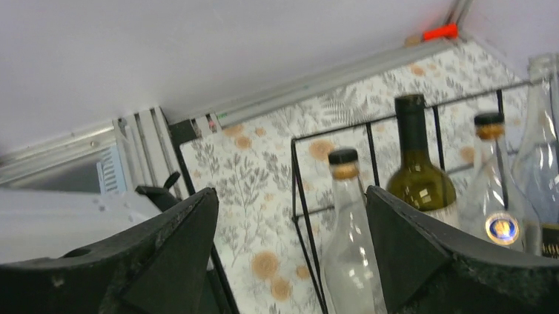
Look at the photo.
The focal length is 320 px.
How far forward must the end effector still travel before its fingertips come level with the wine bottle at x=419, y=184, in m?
The forward offset of the wine bottle at x=419, y=184 from the gripper's fingertips along the gripper's pointing direction is 0.11 metres.
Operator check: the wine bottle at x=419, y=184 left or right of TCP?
In the photo, the wine bottle at x=419, y=184 is found to the right of the gripper.
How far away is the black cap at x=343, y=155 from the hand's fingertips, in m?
Measured at the fingertips, my distance to the black cap at x=343, y=155 is 0.16 metres.
